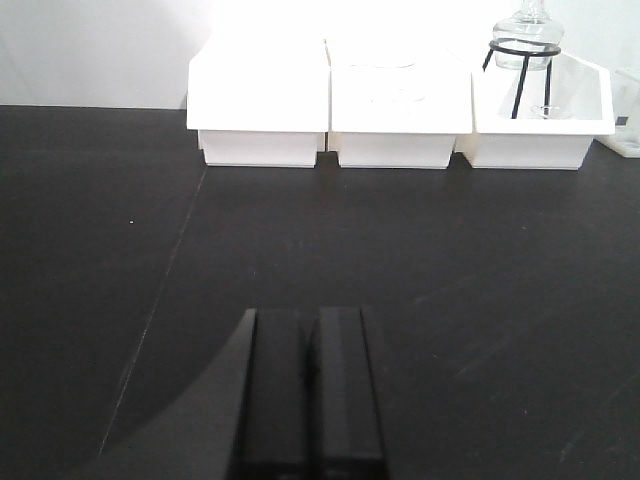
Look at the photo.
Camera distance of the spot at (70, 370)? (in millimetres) 311 mm
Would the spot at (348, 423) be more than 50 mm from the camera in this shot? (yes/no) Yes
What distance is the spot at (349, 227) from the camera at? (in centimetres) 46.8 cm
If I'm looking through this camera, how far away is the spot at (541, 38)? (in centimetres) 56.5 cm
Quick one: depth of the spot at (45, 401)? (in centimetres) 29.2 cm
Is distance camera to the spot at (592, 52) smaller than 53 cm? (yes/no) No
